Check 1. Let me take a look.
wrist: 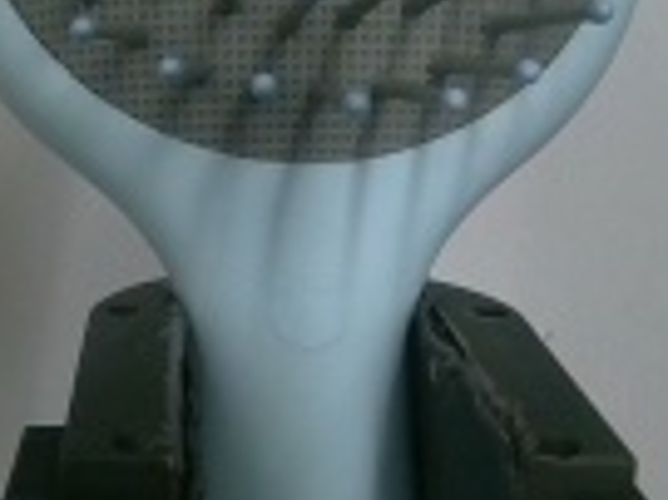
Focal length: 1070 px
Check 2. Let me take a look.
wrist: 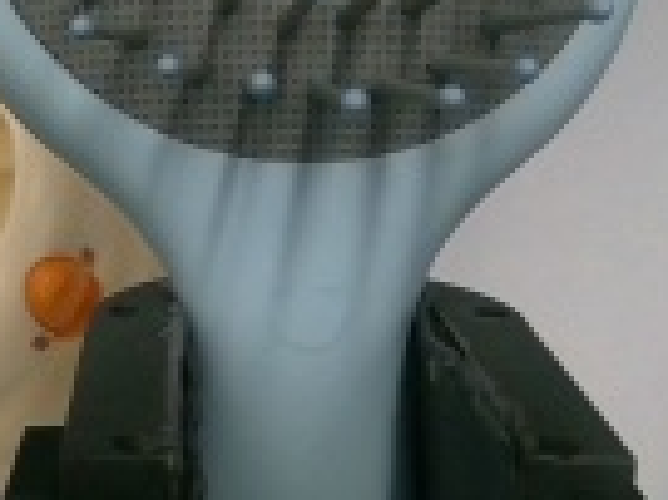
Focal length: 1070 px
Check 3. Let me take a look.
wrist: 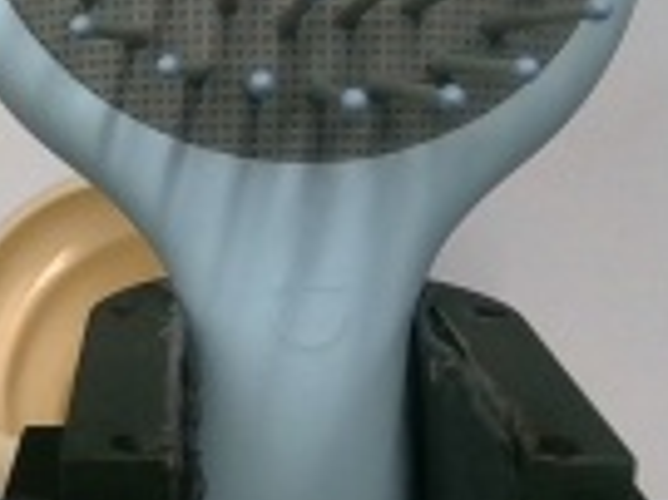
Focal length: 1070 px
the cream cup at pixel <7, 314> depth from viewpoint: 11.9 inches.
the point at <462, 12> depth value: 3.6 inches.
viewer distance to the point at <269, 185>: 3.5 inches.
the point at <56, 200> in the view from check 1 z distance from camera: 8.9 inches.
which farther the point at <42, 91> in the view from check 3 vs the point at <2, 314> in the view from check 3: The point at <2, 314> in the view from check 3.
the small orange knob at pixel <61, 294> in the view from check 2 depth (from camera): 9.1 inches.
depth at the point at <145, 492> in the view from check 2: 2.8 inches.
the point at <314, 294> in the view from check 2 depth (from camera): 3.6 inches.
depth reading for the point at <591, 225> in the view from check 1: 8.7 inches.
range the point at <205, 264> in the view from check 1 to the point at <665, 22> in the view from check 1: 6.7 inches.
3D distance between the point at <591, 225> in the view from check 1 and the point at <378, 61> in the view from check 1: 5.6 inches.
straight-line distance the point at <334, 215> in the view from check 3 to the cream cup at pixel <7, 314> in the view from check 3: 9.2 inches.
